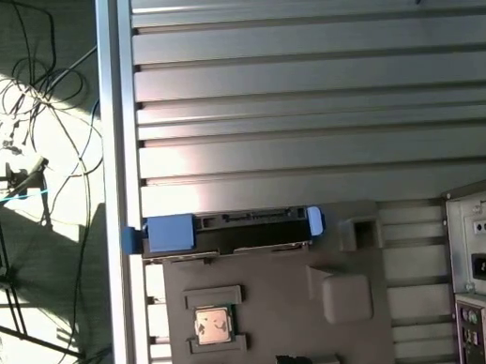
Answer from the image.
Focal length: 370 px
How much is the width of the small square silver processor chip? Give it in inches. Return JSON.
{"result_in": 1.3}
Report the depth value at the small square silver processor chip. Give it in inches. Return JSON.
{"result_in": 13.8}
